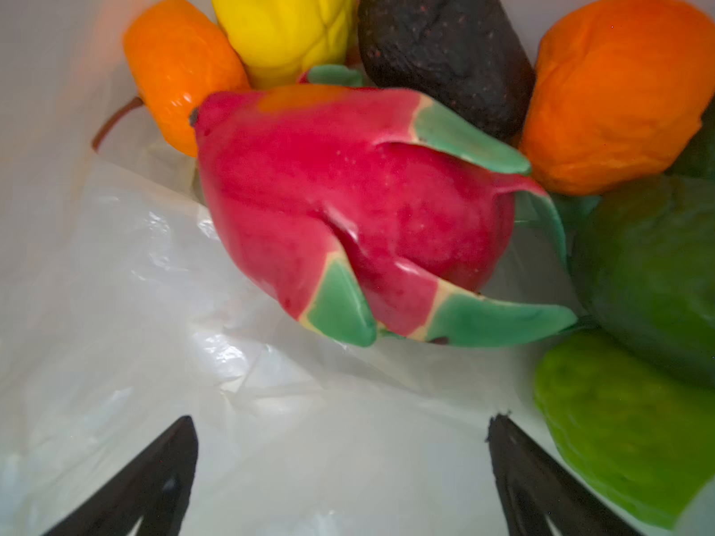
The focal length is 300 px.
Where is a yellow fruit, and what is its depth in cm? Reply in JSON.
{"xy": [284, 37], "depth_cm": 12.3}
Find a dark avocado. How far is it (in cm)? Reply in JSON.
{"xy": [442, 56], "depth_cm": 12.1}
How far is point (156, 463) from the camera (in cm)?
7.5
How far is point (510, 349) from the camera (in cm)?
17.6
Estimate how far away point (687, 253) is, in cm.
9.5
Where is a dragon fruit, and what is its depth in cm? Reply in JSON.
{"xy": [345, 209], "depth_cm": 8.4}
